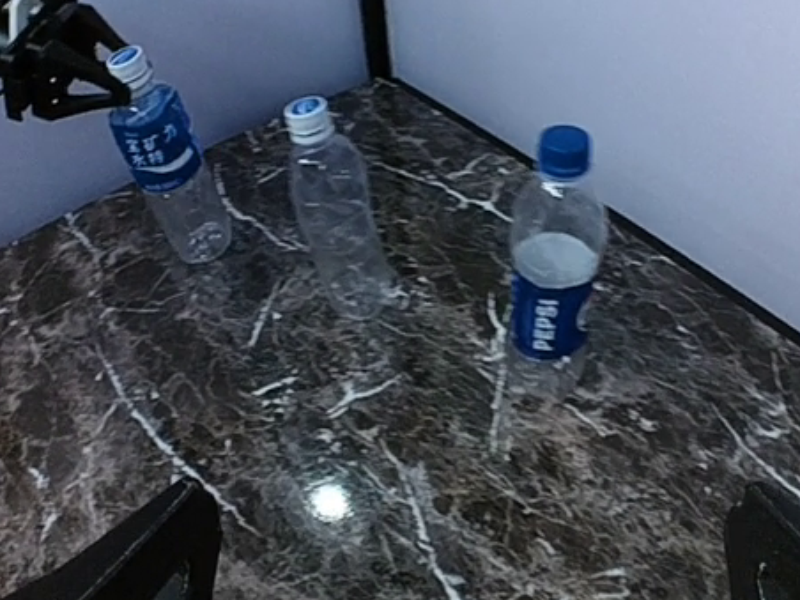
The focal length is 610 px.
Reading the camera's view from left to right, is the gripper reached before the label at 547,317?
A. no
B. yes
B. yes
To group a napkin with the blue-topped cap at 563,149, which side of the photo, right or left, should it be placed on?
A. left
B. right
B. right
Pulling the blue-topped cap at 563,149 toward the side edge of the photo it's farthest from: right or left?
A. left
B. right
A. left
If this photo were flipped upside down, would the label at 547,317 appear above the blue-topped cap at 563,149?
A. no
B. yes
B. yes
